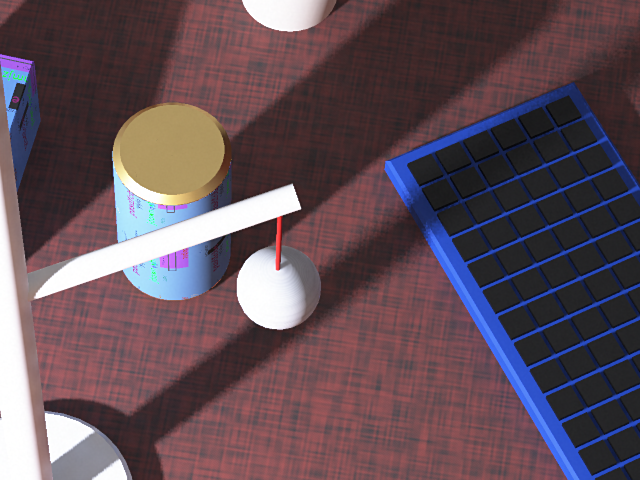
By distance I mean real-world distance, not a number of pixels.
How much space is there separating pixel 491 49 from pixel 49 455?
1.346 feet

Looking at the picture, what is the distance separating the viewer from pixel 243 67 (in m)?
1.692

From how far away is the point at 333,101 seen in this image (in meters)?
1.682

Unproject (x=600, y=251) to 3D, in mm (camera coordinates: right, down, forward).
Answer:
(166, 7, 1622)

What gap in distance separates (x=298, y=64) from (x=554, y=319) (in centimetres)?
23.6

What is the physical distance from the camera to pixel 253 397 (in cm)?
158.4

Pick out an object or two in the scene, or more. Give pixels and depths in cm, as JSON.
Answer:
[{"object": "ball", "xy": [279, 288], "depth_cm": 137.4}]

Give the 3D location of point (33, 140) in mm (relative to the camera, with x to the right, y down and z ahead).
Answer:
(-173, -60, 1658)

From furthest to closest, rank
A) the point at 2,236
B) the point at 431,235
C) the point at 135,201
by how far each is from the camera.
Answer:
the point at 431,235
the point at 135,201
the point at 2,236

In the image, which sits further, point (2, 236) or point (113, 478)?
point (113, 478)

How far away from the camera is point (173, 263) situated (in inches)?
61.70

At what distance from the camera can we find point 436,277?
1626 mm

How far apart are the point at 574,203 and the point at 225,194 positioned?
22.6 centimetres

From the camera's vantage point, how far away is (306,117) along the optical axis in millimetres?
1676

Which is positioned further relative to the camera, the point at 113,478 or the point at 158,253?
the point at 113,478

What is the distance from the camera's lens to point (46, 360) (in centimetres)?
159.1

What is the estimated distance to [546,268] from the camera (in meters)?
1.612

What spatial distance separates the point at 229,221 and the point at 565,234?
36.5cm
